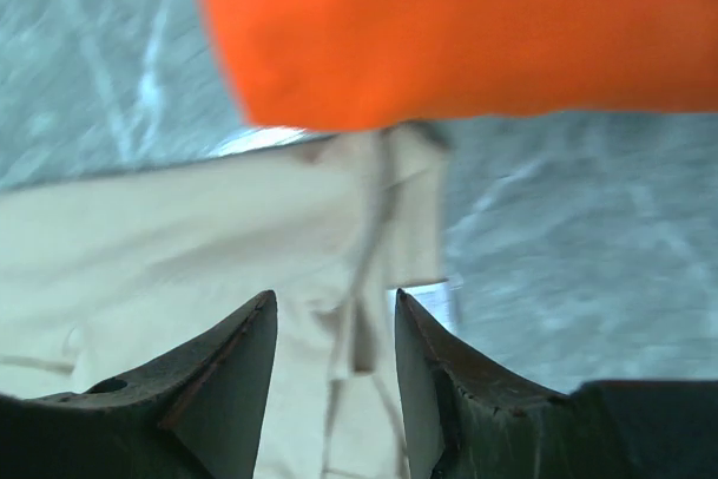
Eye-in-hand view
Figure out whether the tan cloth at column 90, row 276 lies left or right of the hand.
left

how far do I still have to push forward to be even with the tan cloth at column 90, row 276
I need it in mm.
90

